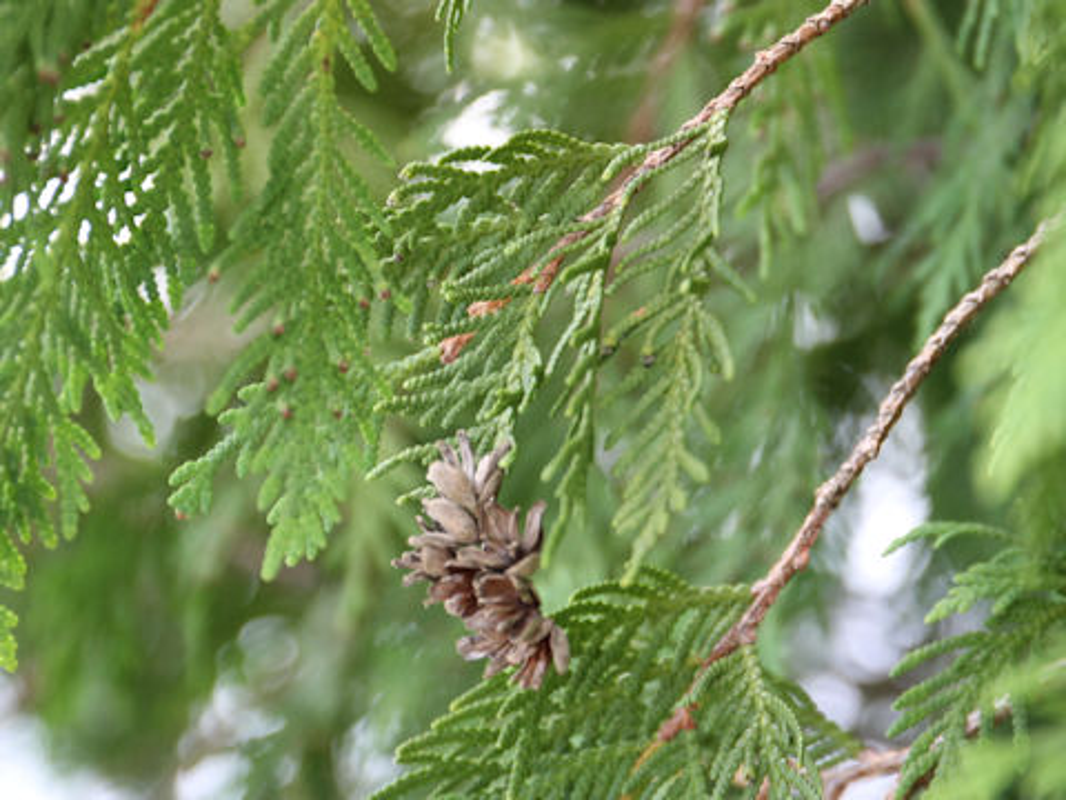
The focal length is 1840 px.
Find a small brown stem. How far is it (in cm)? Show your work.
Position in the image: (856, 470)
Opposite edges: (651, 745), (1051, 221)
Span in pixels = sqrt((1051 - 651)**2 + (745 - 221)**2) = 659 px
Physical span ~ 6.6 cm
Distance from the camera = focal length * physical span / span in pixels = 1840 * 6.6 / 659 = 18.4 cm
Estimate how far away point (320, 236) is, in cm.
17.8
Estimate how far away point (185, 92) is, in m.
0.177
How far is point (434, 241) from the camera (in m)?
0.185
